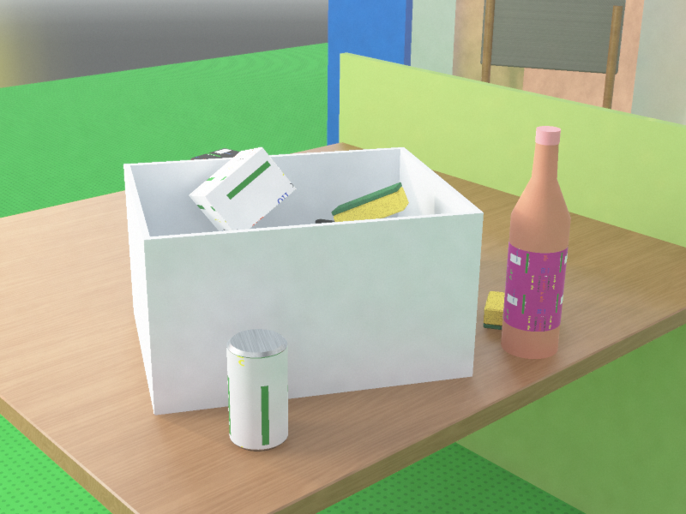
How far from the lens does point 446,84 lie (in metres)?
2.06

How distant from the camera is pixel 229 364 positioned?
110.6cm

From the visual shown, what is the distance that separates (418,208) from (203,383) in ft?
1.35

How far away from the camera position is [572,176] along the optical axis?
1.89 metres

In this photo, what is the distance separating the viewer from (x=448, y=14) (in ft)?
17.91

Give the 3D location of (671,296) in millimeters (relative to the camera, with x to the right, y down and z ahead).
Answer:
(496, 60, 1545)

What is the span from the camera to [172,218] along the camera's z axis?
56.18 inches

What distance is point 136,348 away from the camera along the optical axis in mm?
1362

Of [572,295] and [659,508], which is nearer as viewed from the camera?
[572,295]

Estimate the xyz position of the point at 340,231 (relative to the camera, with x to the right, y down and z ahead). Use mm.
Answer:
(-2, -29, 1179)

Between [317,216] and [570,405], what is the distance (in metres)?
0.81

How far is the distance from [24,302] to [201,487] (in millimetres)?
560

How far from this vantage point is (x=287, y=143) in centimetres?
464.9

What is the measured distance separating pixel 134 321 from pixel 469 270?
494 mm

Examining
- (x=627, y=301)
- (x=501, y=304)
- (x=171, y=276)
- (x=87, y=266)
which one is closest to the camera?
(x=171, y=276)

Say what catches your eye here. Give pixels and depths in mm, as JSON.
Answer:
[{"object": "can", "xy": [257, 389], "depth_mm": 1098}, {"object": "box", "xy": [243, 191], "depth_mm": 1262}]

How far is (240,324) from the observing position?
3.897 feet
